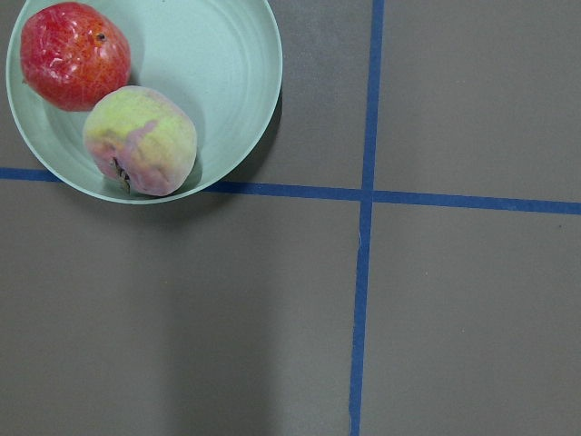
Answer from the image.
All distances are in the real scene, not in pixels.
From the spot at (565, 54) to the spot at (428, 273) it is 23.1 centimetres.
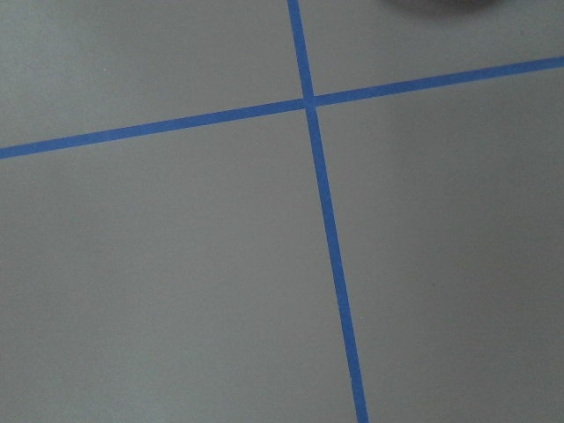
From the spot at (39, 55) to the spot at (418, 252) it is 40.8 centimetres.
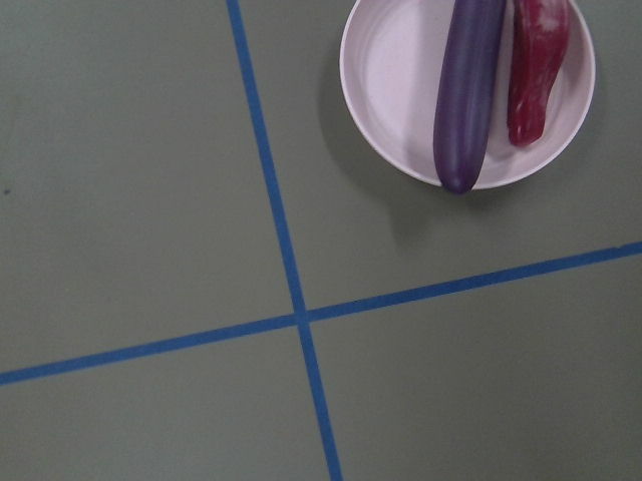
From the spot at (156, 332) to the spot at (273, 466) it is 14.8 centimetres.
